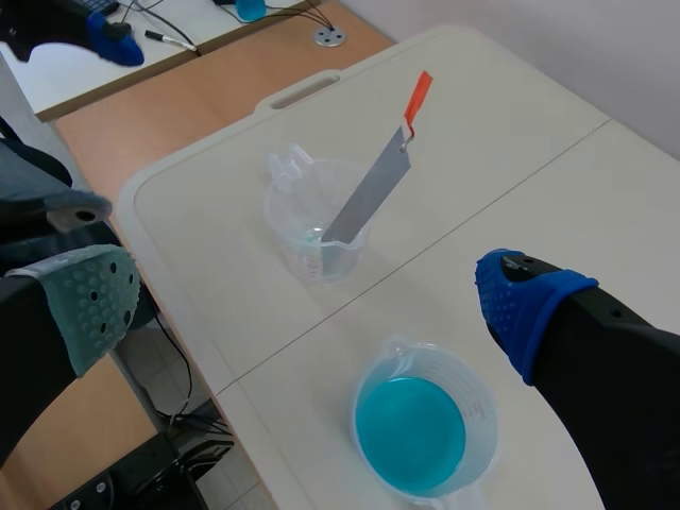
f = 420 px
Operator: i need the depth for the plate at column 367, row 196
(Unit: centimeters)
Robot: Close to 33.8 cm.
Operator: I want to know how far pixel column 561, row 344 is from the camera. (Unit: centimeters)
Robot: Roughly 8.5 cm.
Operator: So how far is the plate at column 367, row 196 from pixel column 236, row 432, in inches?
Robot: I'd say 8.6 in.
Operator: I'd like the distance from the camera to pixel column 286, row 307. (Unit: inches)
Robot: 15.3 in or so.
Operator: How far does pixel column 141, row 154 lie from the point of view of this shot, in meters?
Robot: It's 0.779 m away.
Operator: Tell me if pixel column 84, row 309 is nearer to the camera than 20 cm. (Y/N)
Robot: Y
